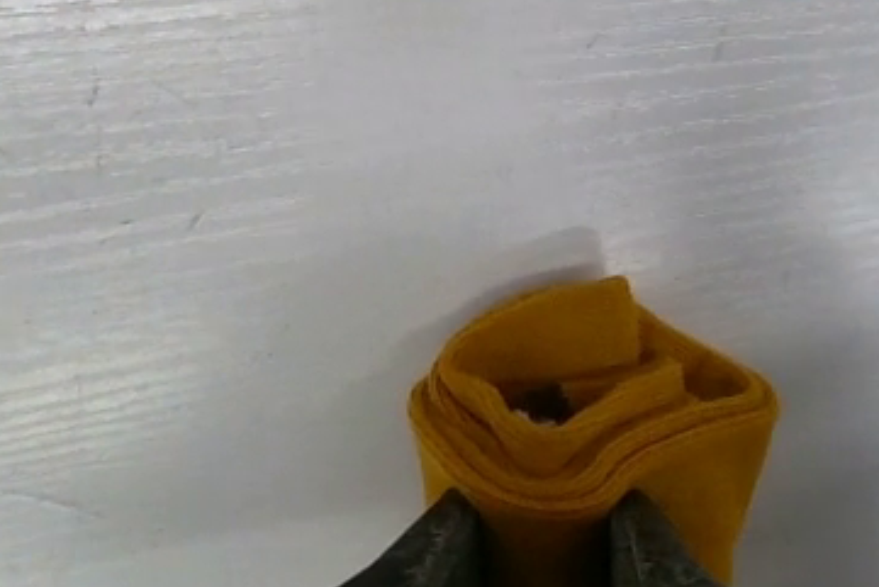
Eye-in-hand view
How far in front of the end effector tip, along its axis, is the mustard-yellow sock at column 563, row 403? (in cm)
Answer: About 1.8 cm
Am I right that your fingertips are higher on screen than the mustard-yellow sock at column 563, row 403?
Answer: No
